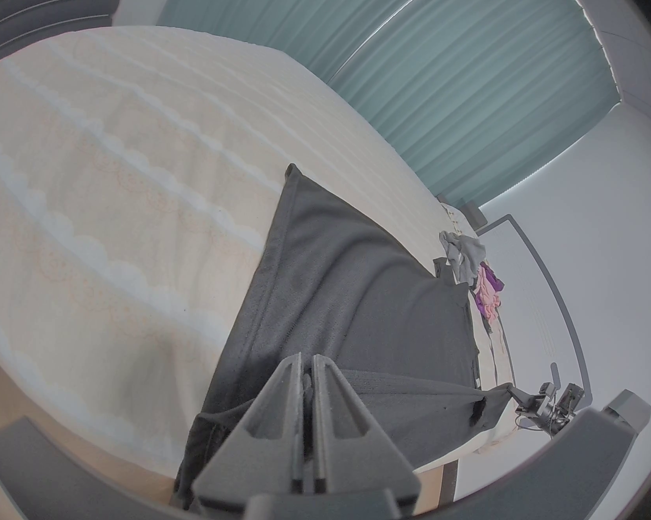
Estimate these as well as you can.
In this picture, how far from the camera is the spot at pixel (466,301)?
~50.1 cm
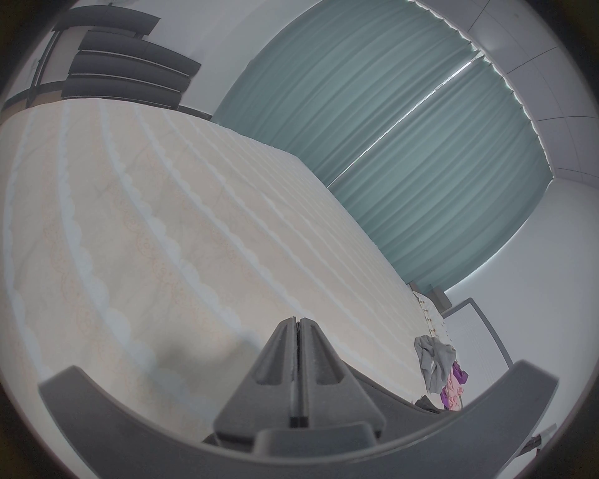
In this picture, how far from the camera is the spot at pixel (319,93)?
~122.9 cm
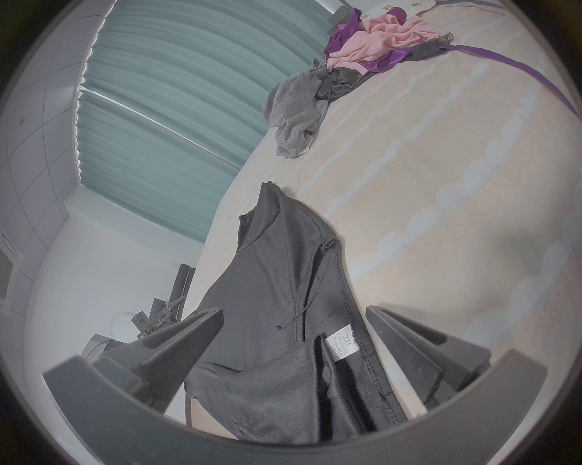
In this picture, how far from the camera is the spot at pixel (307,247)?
~16.7 cm
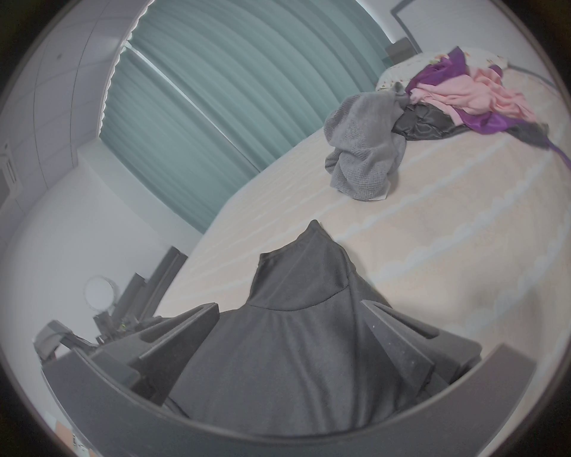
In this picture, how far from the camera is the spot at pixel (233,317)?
~22.7 cm
